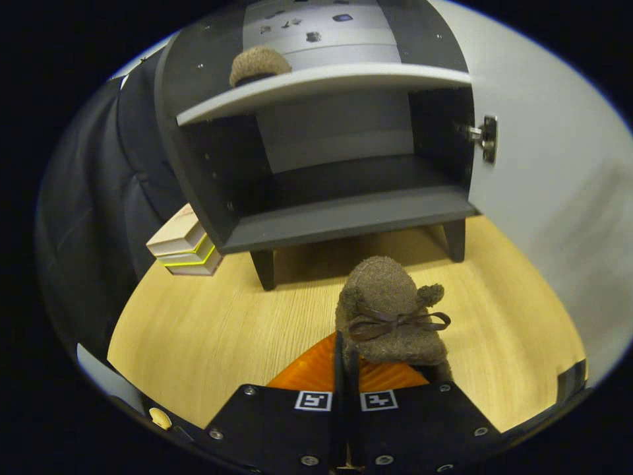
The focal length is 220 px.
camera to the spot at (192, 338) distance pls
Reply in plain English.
28.4 cm or so.

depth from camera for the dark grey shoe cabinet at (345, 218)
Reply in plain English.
Close to 25.0 cm.

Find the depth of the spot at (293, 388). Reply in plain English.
Its depth is about 7.2 cm.

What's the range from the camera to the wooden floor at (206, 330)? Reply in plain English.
About 29.3 cm.

